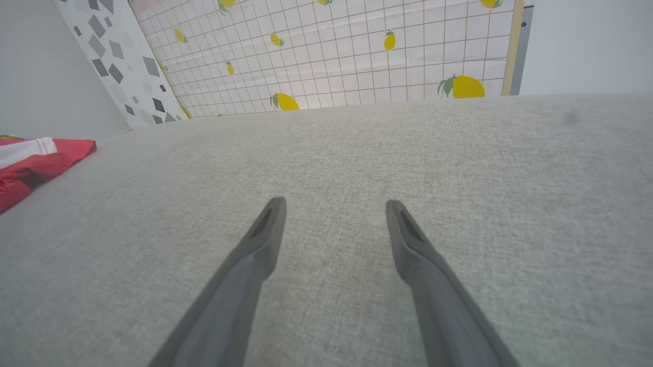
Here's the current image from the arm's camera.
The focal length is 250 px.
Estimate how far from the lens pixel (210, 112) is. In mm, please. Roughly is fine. 1123 mm.
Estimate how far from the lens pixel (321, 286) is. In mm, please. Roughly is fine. 113 mm.
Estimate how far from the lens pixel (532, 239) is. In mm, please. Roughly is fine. 109 mm.
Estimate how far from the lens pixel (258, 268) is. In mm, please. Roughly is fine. 80 mm.
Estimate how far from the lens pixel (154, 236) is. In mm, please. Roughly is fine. 165 mm.
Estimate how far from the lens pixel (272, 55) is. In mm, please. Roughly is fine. 838 mm.
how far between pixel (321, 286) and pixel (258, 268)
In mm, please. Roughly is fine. 43 mm.
